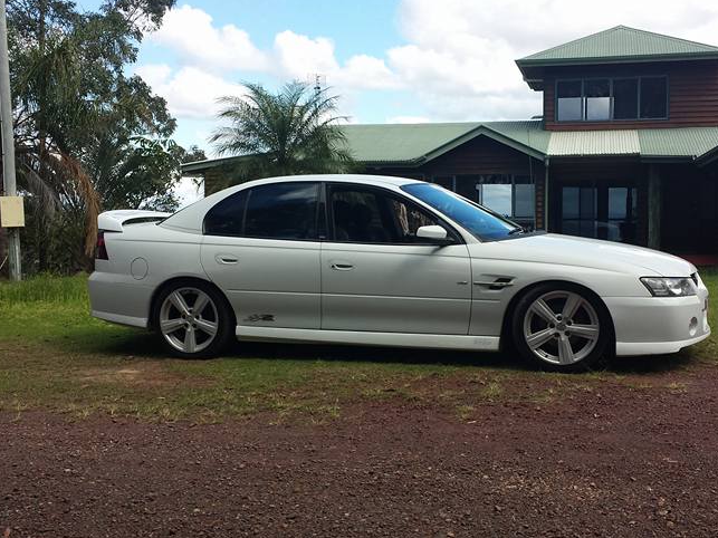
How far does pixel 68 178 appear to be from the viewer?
17.6m

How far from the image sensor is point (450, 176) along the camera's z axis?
2126 centimetres

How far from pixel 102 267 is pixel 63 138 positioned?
37.4 feet

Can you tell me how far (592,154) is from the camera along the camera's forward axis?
19155 millimetres

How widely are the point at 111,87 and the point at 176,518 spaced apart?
18.5 metres

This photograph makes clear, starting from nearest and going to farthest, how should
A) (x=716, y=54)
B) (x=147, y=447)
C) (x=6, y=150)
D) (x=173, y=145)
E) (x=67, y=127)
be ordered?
(x=147, y=447)
(x=6, y=150)
(x=67, y=127)
(x=716, y=54)
(x=173, y=145)

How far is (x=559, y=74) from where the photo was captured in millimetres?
21623

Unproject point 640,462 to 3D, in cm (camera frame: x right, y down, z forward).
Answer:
(133, 92, 398)

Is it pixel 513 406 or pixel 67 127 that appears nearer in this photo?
pixel 513 406

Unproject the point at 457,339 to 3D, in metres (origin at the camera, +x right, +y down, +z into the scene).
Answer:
(0.73, 0.53, 6.29)

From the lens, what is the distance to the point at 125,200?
2150 centimetres

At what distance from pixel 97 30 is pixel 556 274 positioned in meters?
15.3

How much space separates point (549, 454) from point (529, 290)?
2158 mm

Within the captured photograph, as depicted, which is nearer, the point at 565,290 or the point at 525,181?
the point at 565,290

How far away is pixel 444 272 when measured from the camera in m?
6.28

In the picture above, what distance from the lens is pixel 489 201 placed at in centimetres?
2124

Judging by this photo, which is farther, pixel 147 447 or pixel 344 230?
pixel 344 230

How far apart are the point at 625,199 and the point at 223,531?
20300mm

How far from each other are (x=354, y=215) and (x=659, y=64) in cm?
1682

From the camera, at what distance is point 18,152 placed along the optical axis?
694 inches

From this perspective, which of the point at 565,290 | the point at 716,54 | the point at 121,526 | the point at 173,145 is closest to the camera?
the point at 121,526

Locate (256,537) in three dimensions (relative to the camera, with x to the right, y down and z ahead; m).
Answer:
(-0.39, 1.02, 3.26)

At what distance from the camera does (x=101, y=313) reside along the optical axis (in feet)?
24.0
